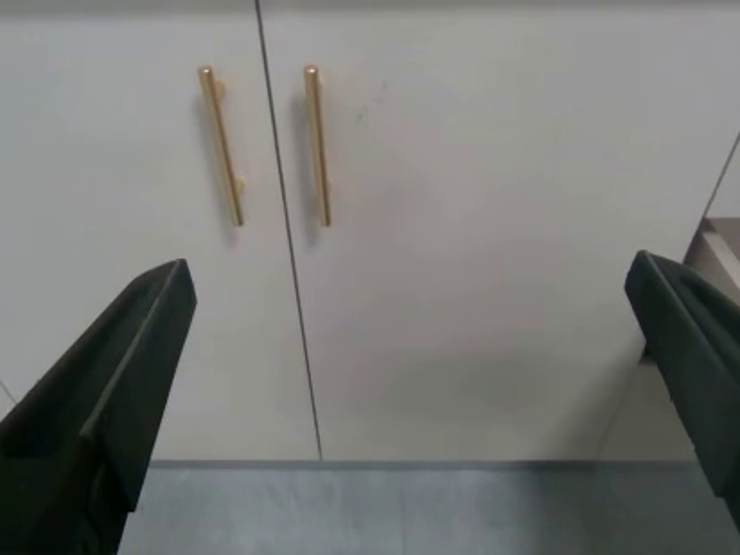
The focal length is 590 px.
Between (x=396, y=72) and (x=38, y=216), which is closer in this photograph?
(x=396, y=72)

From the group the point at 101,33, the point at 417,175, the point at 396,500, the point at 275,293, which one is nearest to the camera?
the point at 101,33

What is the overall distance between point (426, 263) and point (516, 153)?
14.1cm

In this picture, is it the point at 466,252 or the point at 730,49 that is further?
the point at 466,252

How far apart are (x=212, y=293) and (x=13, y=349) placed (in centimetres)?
26.0

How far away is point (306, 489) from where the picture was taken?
89.6 centimetres

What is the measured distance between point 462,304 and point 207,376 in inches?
12.44

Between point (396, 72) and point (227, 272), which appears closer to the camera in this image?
point (396, 72)

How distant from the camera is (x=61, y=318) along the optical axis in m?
0.633

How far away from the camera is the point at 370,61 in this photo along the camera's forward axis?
45.4 cm

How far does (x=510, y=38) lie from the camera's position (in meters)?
0.445

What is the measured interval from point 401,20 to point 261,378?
439 mm

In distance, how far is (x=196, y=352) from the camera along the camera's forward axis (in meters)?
0.672

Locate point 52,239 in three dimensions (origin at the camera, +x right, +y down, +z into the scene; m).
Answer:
(-0.306, -0.036, 0.564)

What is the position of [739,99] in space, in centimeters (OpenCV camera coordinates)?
(30.2, -14.6, 48.3)

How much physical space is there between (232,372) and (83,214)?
0.251m

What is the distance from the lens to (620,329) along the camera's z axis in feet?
2.177

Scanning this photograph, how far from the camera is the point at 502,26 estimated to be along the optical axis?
43.9 centimetres

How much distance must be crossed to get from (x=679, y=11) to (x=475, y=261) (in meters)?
0.267

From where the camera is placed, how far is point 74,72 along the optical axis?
457mm

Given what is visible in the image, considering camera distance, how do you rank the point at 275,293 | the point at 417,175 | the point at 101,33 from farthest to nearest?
the point at 275,293
the point at 417,175
the point at 101,33

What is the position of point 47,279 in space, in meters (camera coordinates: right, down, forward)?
(-0.330, 0.002, 0.596)

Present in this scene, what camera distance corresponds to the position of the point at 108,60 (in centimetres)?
45.0
